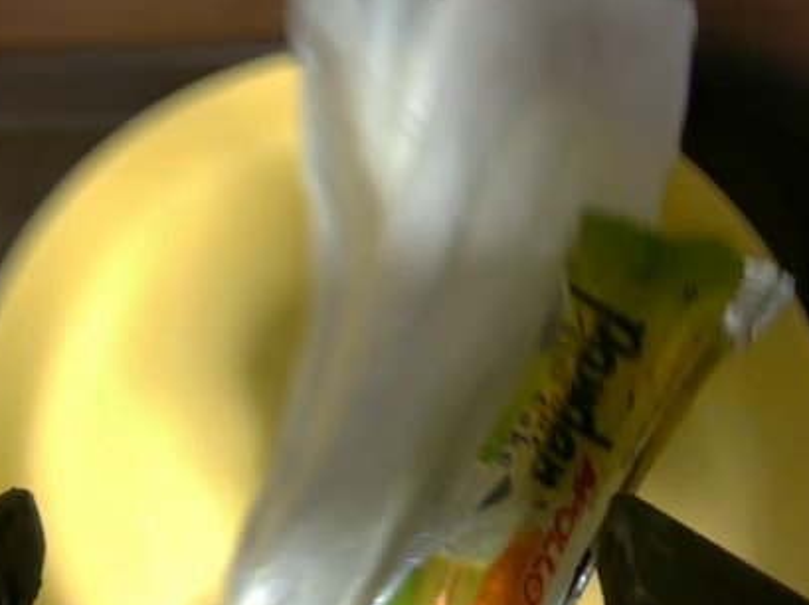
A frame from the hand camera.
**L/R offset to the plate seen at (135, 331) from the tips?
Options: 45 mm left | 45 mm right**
45 mm left

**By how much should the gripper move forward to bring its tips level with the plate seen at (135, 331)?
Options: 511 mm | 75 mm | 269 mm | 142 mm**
75 mm

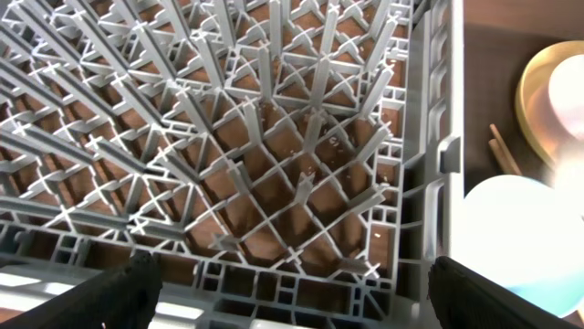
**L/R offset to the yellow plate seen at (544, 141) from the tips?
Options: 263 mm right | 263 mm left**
263 mm right

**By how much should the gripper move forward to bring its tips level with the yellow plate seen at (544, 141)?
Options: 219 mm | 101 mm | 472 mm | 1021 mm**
219 mm

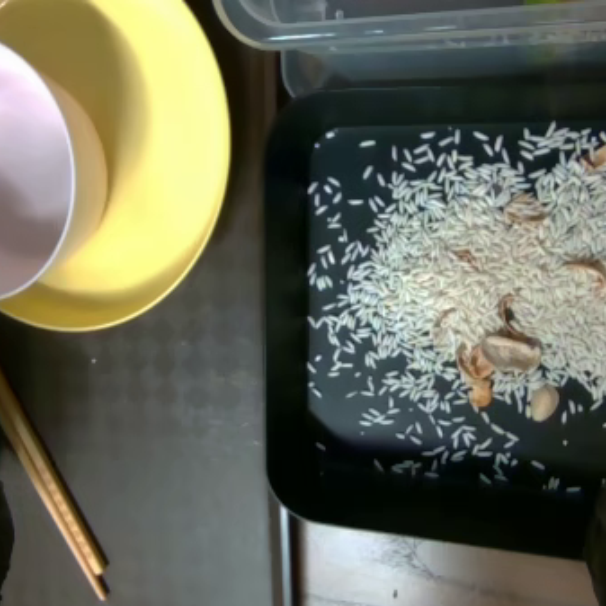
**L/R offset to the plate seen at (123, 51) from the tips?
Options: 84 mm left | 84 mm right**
84 mm left

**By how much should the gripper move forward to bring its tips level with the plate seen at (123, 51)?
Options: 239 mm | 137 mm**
239 mm

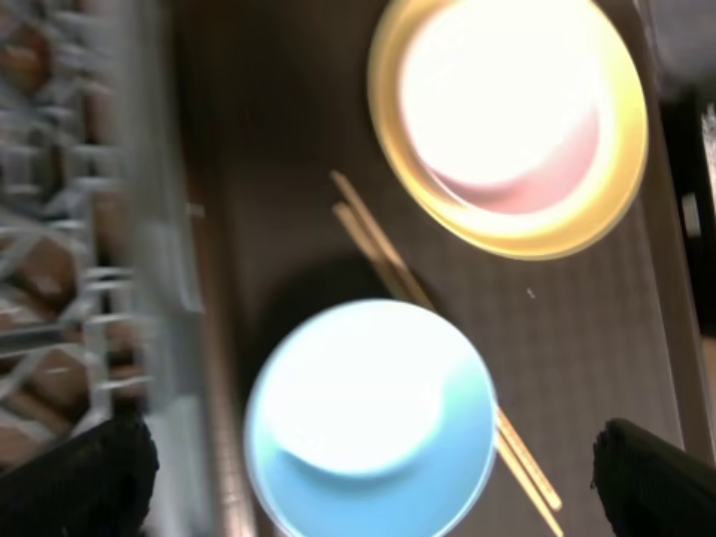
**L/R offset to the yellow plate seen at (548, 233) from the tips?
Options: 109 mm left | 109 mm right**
109 mm right

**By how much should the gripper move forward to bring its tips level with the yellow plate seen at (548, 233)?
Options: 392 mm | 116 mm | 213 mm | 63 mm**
213 mm

